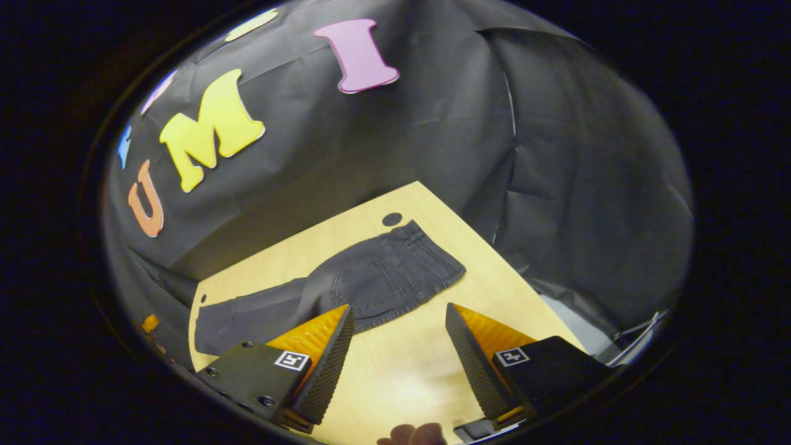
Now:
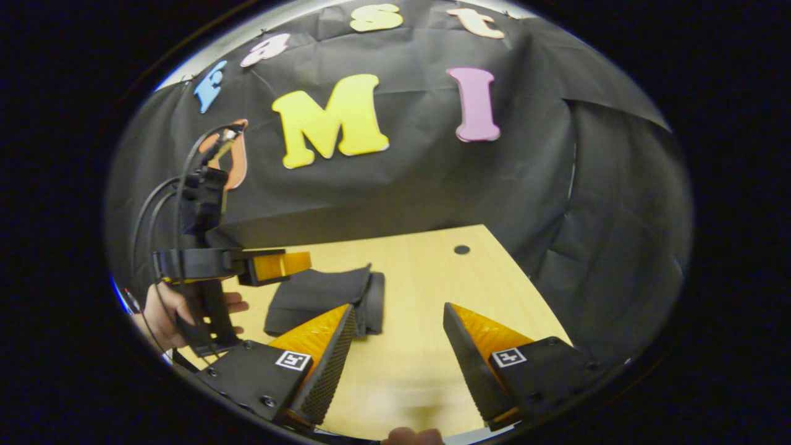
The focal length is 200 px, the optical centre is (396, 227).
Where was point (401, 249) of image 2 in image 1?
[324, 238]
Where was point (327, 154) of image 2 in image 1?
[212, 164]
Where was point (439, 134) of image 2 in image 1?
[318, 96]
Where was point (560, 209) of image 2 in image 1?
[507, 143]
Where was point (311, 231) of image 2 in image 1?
[236, 246]
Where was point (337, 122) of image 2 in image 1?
[210, 128]
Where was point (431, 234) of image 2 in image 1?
[356, 210]
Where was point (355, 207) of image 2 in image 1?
[260, 208]
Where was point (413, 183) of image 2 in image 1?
[307, 160]
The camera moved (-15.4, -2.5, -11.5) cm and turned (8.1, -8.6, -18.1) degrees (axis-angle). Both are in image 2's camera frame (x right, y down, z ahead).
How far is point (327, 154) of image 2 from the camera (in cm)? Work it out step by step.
Same point in image 1: (212, 164)
Lens distortion: too large to triangulate
Depth ~ 57.8 cm
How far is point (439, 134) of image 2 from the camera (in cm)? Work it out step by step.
Same point in image 1: (318, 96)
Lens distortion: too large to triangulate
Depth ~ 56.1 cm
